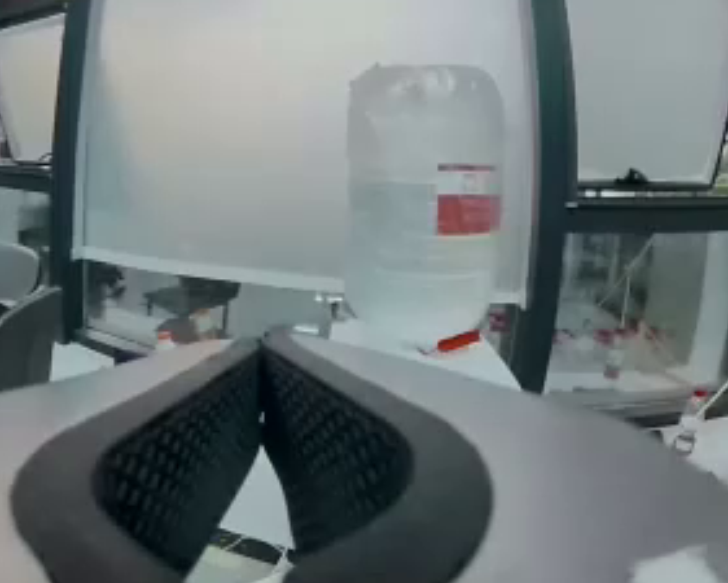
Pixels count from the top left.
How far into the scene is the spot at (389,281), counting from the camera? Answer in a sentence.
The range from the camera to the spot at (389,281) is 606 mm.
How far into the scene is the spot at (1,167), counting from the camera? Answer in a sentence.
The range from the camera to the spot at (1,167) is 1210 mm.
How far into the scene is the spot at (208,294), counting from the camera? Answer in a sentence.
The range from the camera to the spot at (208,294) is 1353 mm.
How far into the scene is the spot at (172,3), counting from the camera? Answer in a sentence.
The range from the camera to the spot at (172,3) is 1002 mm.
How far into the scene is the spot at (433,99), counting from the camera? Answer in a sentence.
The range from the camera to the spot at (433,99) is 509 mm.
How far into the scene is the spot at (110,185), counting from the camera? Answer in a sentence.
The range from the camera to the spot at (110,185) is 1242 mm.
